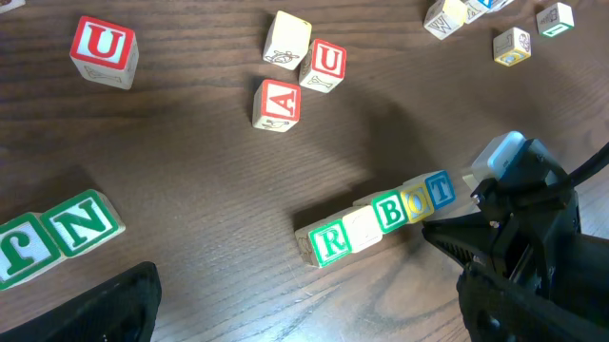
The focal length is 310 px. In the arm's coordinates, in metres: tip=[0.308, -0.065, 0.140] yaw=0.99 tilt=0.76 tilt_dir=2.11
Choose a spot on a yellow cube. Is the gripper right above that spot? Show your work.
Yellow cube: at (512, 42)
Where the gripper would land: (227, 255)
Offset right in the picture ≈ 0.314 m
Offset up in the picture ≈ 0.247 m
Picture right, in the arm's axes = (cos(yaw), sin(yaw)) = (cos(0.99), sin(0.99)) = (0.549, 0.836)
Picture up, in the arm's axes = (-sin(yaw), cos(yaw)) = (-0.836, 0.549)
Move = offset right × picture right + offset up × picture up = 0.314 × (0.549, 0.836) + 0.247 × (-0.836, 0.549) = (-0.034, 0.398) m
Goal = tip + move = (0.308, -0.065) + (-0.034, 0.398) = (0.274, 0.333) m
Distance to move = √((-0.034)² + 0.398²) = 0.399 m
Lined up (within 0.02 m)? 0.399 ≥ 0.02, so no
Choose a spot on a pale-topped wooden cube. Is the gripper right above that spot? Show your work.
Pale-topped wooden cube: at (288, 37)
Where the gripper would land: (227, 255)
Offset right in the picture ≈ 0.032 m
Offset up in the picture ≈ 0.170 m
Picture right, in the arm's axes = (cos(yaw), sin(yaw)) = (cos(0.99), sin(0.99)) = (0.549, 0.836)
Picture up, in the arm's axes = (-sin(yaw), cos(yaw)) = (-0.836, 0.549)
Move = offset right × picture right + offset up × picture up = 0.032 × (0.549, 0.836) + 0.170 × (-0.836, 0.549) = (-0.125, 0.120) m
Goal = tip + move = (0.308, -0.065) + (-0.125, 0.120) = (0.183, 0.055) m
Distance to move = √((-0.125)² + 0.120²) = 0.173 m
Lined up (within 0.02 m)? 0.173 ≥ 0.02, so no
